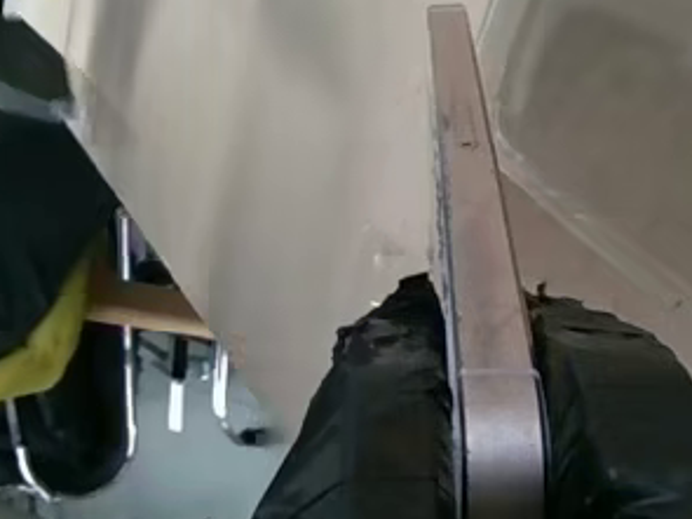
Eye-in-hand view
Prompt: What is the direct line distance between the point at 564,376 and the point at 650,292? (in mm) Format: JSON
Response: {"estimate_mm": 92}

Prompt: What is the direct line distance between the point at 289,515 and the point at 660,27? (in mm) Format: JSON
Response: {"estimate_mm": 122}

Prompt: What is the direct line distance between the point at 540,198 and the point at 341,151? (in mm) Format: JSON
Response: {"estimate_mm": 70}

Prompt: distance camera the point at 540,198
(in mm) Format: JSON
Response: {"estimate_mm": 181}

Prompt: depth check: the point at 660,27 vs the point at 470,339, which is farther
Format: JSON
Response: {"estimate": "point at 660,27"}

